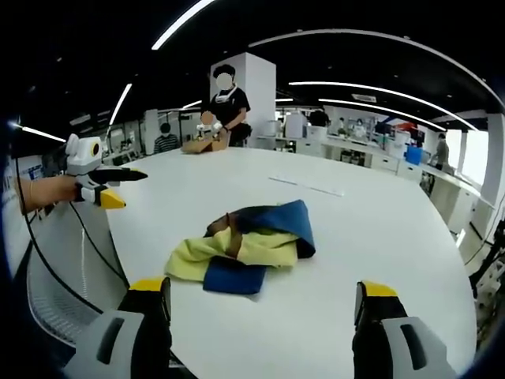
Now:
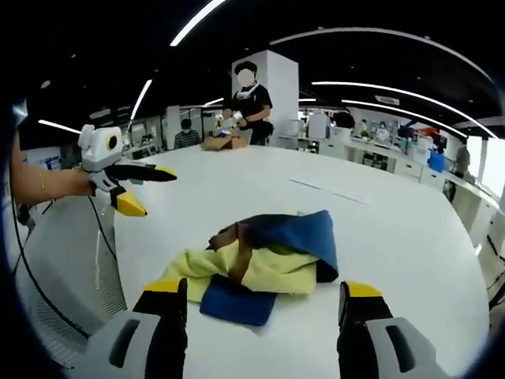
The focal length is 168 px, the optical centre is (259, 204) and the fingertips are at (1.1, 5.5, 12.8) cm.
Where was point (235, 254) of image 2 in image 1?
[229, 238]
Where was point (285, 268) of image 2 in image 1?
[271, 244]
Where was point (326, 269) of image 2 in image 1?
[305, 247]
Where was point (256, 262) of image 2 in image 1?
[247, 242]
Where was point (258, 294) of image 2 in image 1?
[251, 267]
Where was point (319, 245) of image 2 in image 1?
[297, 226]
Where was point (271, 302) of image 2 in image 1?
[262, 273]
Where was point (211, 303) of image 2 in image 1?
[212, 281]
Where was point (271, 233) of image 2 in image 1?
[257, 220]
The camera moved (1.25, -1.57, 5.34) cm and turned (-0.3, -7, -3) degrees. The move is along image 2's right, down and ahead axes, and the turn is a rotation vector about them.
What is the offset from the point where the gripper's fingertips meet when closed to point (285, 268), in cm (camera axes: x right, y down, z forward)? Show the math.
Same point in image 1: (271, 244)
Lens distortion: too large to triangulate
Depth by eye ≈ 18.9 cm
Right of the camera ≈ 3.0 cm
Down from the camera ≈ 7.7 cm
Offset = (right, down, depth) - fingertips = (3.0, 7.7, 18.9) - (1.1, 5.5, 12.8) = (1.9, 2.2, 6.1) cm
Is that point where the fingertips would close? no
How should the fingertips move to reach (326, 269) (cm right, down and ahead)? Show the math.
Same point in image 1: (305, 247)
Lens distortion: too large to triangulate
Depth by eye ≈ 21.3 cm
Right of the camera ≈ 9.4 cm
Down from the camera ≈ 9.3 cm
Offset = (right, down, depth) - fingertips = (9.4, 9.3, 21.3) - (1.1, 5.5, 12.8) = (8.3, 3.8, 8.5) cm
Is that point where the fingertips would close? no
